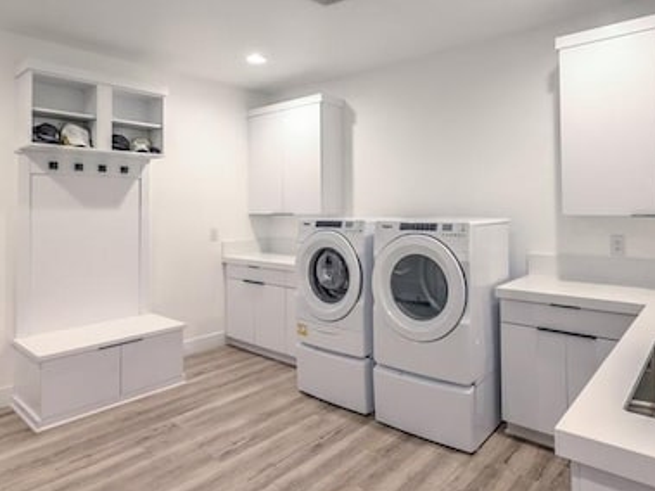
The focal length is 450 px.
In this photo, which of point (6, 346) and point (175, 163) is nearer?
point (6, 346)

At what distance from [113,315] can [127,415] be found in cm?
83

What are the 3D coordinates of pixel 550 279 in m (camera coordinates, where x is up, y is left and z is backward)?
(-0.20, -1.40, -2.79)

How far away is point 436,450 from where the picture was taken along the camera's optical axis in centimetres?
256

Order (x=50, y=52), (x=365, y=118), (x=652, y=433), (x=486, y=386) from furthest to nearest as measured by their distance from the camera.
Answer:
1. (x=365, y=118)
2. (x=50, y=52)
3. (x=486, y=386)
4. (x=652, y=433)

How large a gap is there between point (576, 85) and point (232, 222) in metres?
3.16

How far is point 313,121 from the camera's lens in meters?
3.79

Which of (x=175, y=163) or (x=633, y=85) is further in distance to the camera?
(x=175, y=163)

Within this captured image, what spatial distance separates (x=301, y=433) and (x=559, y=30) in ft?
9.66

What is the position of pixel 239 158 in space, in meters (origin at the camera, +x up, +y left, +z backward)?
(0.88, 0.86, -4.41)

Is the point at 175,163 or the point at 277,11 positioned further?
the point at 175,163

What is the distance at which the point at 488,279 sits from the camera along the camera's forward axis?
2.60 metres

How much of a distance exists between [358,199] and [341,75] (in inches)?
44.9

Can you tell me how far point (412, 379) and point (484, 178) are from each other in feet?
4.85

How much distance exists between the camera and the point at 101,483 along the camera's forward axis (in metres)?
2.34

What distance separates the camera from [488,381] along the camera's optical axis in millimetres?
2638

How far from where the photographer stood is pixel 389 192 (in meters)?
3.75

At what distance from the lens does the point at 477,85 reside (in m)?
3.12

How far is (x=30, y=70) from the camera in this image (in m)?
2.86

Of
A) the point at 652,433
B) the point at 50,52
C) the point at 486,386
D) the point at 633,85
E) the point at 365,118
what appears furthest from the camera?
the point at 365,118

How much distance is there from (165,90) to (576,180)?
2977 millimetres

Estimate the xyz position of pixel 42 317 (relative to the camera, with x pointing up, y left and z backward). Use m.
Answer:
(-0.46, 1.93, -3.22)

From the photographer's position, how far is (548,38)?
274cm
